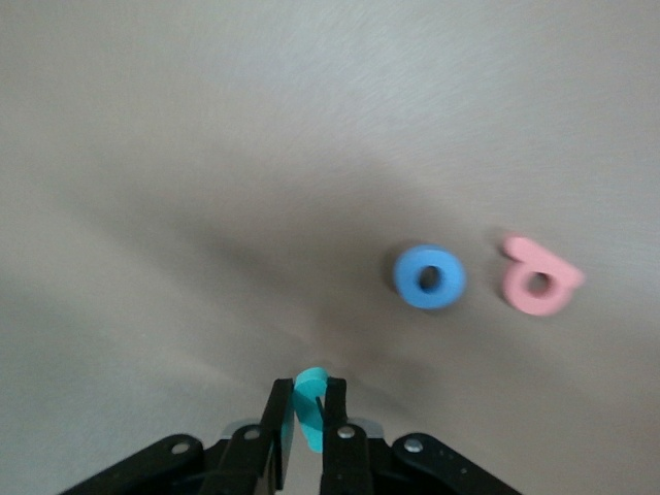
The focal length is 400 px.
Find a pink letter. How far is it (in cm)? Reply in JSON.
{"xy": [534, 260], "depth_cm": 14.7}
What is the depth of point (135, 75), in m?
0.142
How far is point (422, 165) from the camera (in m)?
0.147
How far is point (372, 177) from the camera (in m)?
0.149
